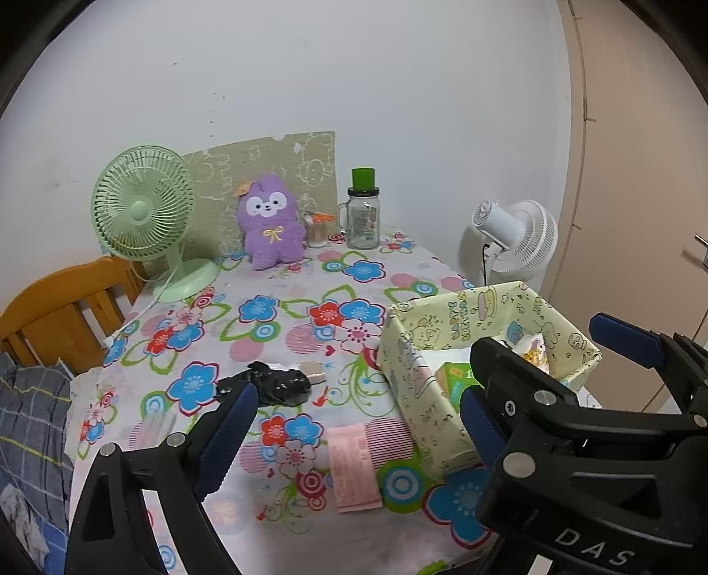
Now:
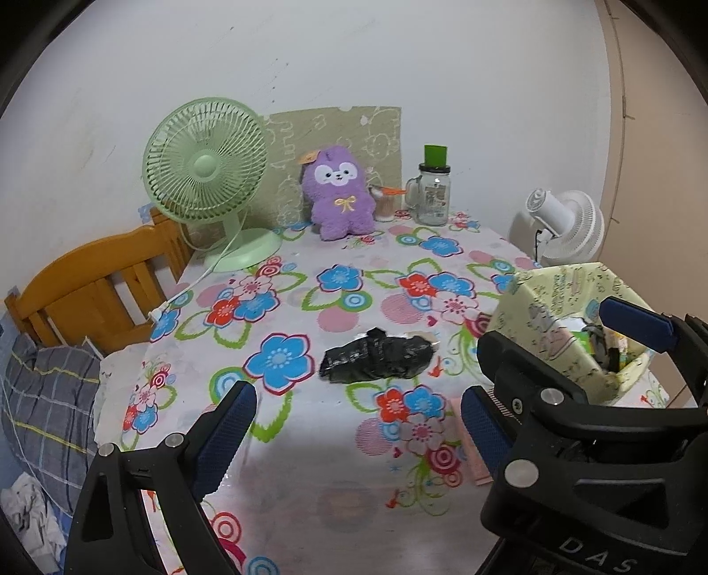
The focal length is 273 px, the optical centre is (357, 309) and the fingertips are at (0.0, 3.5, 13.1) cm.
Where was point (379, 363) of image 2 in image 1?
[261, 393]
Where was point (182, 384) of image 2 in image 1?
[122, 404]
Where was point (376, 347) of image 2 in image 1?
[257, 378]
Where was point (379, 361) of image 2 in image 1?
[260, 391]
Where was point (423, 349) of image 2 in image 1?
[293, 383]
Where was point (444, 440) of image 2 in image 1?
[315, 467]
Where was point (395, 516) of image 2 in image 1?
[262, 528]
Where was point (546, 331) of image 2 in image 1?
[410, 368]
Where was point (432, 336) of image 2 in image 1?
[316, 368]
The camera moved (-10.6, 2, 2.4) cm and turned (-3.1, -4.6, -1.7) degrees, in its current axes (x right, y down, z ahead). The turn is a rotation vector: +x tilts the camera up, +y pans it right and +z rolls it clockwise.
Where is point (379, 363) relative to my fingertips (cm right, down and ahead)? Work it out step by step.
Match in image 1: (261, 393)
Lens distortion: too large to triangulate
Depth by eye: about 26.0 cm
Right of the camera: about 2.2 cm
Down from the camera: about 5.3 cm
Offset = (right, down, depth) - fingertips = (2.2, 5.3, 26.0) - (0.0, 3.5, 13.1) = (2.2, 1.8, 12.9) cm
Is that point where the fingertips would close? no
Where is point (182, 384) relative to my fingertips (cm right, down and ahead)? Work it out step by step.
Match in image 1: (122, 404)
Lens distortion: too large to triangulate
Depth by eye: about 27.5 cm
Right of the camera: about -21.3 cm
Down from the camera: about 9.2 cm
Offset = (right, down, depth) - fingertips = (-21.3, 9.2, 27.5) - (0.0, 3.5, 13.1) = (-21.3, 5.7, 14.4) cm
Is that point where the fingertips would close? no
